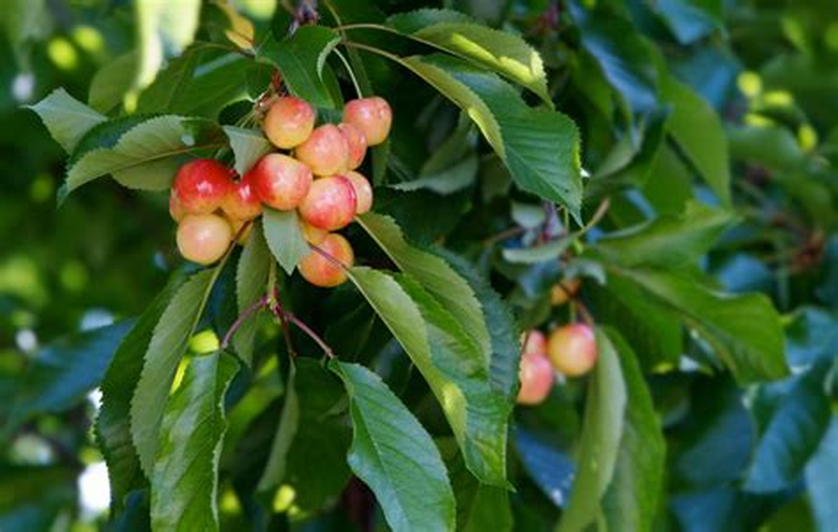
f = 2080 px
Question: The red and yellow cherry near (280, 181) width? Give it in metres.
Answer: 0.022

Question: Would you mind estimating how wide the cluster of cherry near (287, 186) is? Give it in metres.
Answer: 0.086

Question: what's the real distance the cluster of cherry near (287, 186) to the red and yellow cherry near (280, 181)
Give it in metres.
Answer: 0.003

